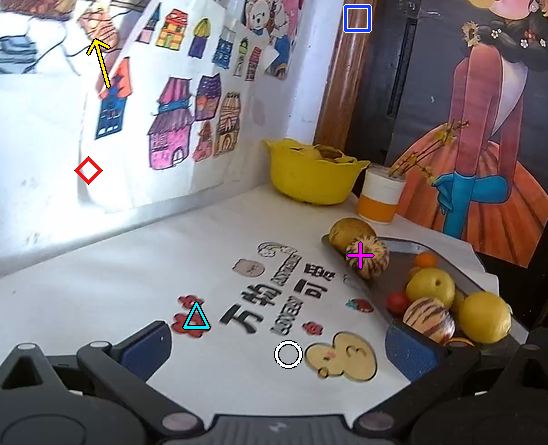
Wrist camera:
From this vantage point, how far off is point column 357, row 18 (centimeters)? Around 62.6 centimeters.
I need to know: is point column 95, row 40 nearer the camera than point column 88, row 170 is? yes
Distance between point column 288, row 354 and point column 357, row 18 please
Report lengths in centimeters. approx 69.8 centimeters
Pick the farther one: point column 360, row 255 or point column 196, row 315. I'd go with point column 360, row 255.
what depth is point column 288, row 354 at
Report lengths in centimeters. Around 23.0 centimeters.
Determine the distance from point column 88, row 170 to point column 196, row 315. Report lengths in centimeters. I'd say 15.8 centimeters.
